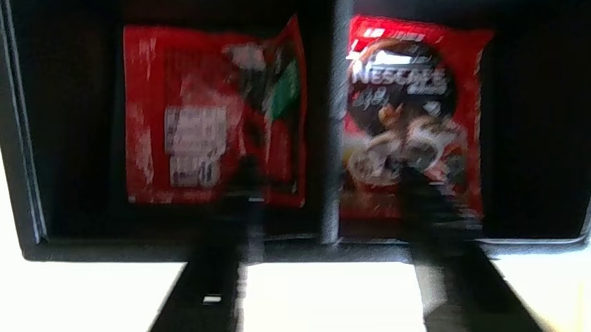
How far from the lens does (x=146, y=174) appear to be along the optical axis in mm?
183

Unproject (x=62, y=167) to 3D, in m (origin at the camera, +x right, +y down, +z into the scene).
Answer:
(-0.078, 0.000, 0.146)

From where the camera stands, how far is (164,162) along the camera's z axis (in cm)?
18.4

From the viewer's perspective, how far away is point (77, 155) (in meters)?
0.16

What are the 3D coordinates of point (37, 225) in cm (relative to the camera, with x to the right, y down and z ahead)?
(-7.9, 1.8, 13.1)

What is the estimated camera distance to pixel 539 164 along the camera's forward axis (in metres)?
0.18

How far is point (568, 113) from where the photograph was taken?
17.1 cm

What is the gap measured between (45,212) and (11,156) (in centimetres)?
2.0

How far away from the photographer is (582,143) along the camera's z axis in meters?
0.17

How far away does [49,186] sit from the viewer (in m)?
0.14

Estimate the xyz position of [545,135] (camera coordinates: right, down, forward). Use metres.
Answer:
(0.102, -0.012, 0.180)

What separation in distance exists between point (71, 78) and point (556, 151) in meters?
0.18

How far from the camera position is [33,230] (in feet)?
0.43

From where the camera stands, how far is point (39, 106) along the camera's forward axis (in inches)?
5.22

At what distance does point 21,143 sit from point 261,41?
0.10 meters
